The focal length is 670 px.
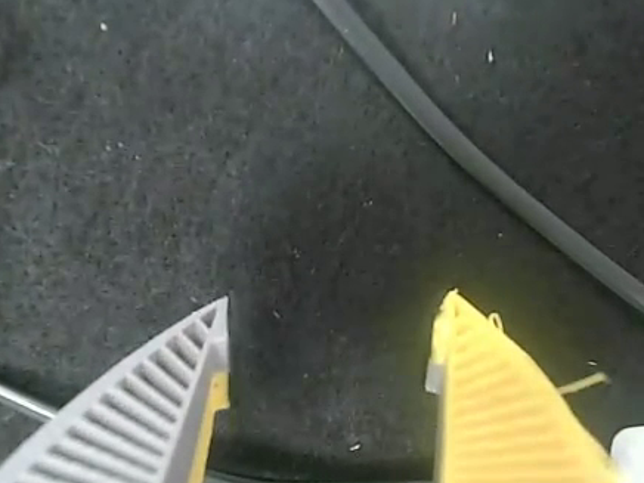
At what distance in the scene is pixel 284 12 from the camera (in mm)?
116

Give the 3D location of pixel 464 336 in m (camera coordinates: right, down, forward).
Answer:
(0.023, 0.015, 0.110)

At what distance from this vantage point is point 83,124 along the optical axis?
119 mm

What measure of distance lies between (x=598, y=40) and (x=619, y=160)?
0.90 inches

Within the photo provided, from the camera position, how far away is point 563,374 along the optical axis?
0.460ft

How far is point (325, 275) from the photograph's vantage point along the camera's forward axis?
0.13 meters

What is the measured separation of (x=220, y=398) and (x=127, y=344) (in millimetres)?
30

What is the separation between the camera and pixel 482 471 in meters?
0.08

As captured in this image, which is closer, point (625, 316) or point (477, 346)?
point (477, 346)

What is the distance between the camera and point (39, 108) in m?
0.12

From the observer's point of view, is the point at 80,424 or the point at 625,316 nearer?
the point at 80,424

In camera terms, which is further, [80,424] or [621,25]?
[621,25]

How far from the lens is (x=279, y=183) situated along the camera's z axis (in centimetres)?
12.5

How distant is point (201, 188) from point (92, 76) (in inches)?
1.08

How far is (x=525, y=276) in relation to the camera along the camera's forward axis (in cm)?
13.3

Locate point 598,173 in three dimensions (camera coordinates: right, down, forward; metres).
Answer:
(0.052, -0.013, 0.129)
